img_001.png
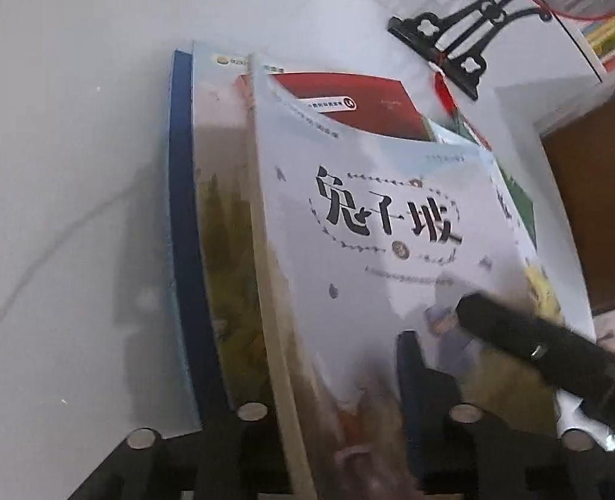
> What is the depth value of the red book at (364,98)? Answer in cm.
24.3 centimeters.
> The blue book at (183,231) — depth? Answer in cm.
15.2 centimeters.
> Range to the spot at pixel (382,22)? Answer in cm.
38.0 centimeters.
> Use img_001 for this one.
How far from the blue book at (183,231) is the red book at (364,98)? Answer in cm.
16.2 centimeters.
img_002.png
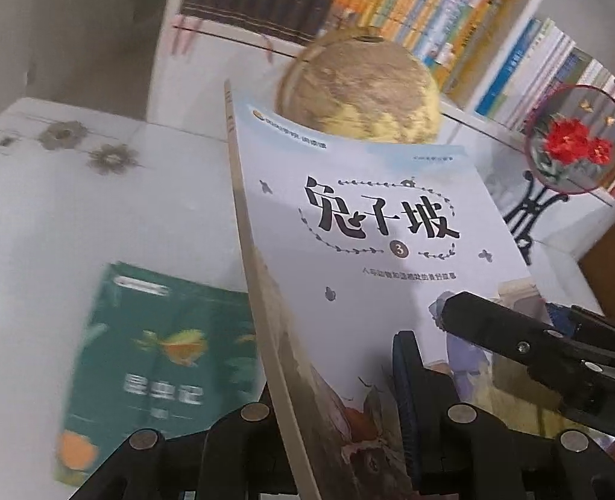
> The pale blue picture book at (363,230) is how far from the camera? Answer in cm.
16.3 centimeters.
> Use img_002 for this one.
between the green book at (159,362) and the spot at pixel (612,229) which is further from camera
The spot at pixel (612,229).
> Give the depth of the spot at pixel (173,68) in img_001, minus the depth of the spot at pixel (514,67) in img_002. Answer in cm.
-31.2 centimeters.
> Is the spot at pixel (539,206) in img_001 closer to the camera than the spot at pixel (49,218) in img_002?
No.
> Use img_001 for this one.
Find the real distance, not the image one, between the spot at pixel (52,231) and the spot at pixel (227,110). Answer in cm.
10.4 centimeters.
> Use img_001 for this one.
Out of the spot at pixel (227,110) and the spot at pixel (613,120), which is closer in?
The spot at pixel (227,110).
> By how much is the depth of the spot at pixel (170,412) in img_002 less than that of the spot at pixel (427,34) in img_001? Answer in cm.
11.7 centimeters.
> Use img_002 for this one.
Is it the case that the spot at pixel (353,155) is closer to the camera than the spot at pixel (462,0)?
Yes.
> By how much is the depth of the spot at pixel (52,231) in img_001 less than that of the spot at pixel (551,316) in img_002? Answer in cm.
3.3 centimeters.
